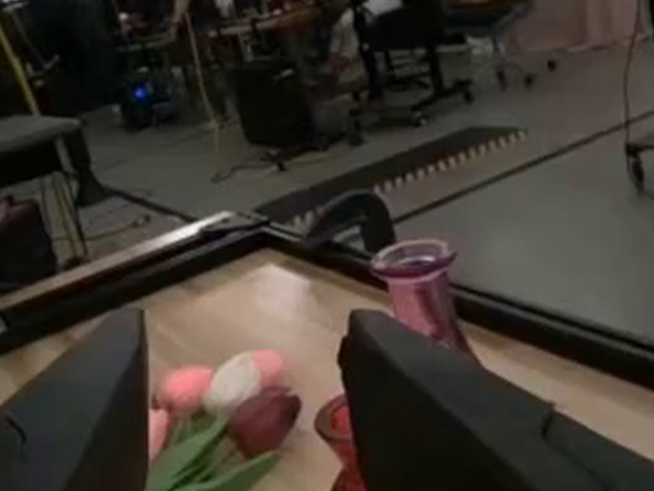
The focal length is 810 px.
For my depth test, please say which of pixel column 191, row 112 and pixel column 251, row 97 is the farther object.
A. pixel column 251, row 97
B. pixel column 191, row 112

B

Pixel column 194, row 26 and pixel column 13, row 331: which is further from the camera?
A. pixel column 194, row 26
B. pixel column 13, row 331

A

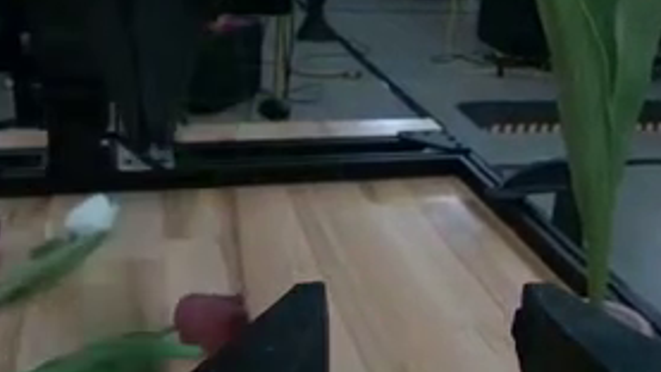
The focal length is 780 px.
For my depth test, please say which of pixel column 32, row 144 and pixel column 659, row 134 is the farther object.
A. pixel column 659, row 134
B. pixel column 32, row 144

A

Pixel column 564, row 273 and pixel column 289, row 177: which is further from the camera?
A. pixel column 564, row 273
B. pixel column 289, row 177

B

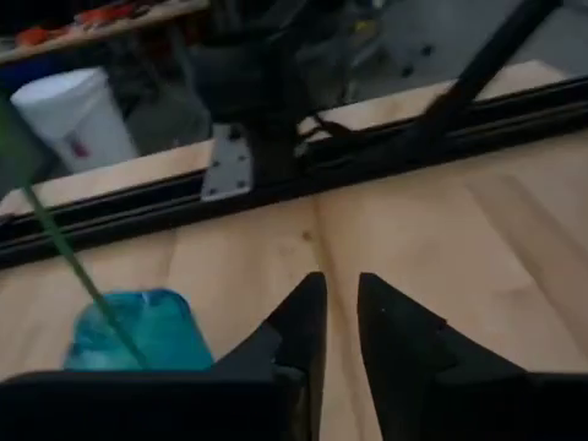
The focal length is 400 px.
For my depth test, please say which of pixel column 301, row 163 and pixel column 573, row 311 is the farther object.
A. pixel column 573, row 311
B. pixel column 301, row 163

B

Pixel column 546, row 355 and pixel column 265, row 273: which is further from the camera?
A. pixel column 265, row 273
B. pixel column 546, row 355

A

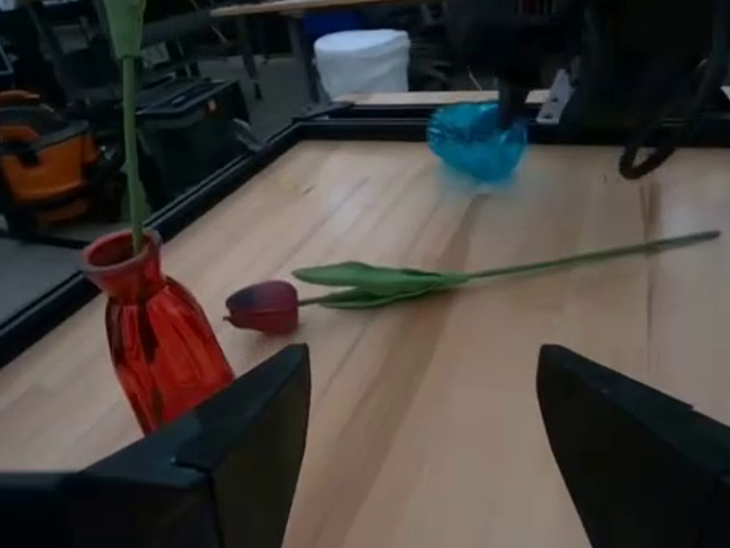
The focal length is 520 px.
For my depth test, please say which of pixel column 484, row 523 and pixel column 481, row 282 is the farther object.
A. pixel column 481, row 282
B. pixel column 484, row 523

A

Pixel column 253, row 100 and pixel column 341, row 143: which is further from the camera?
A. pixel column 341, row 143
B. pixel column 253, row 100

B

